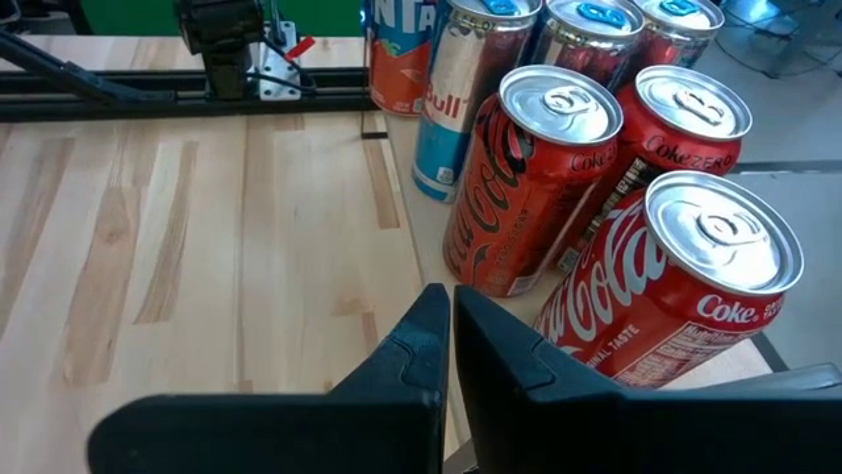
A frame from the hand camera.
If the red cola can at x=542, y=149 should be pushed away from the Coke can at x=686, y=274, do the fingers go on its left or right side in the camera image? right
When the wrist drifts right in the image from above the red cola can at x=542, y=149, is it going away from or toward the Coke can at x=686, y=274? toward
With y growing downward, would a filter keeping objects whose y is greater than the y of the Coke can at x=686, y=274 keep the dark-topped can at x=588, y=33? no
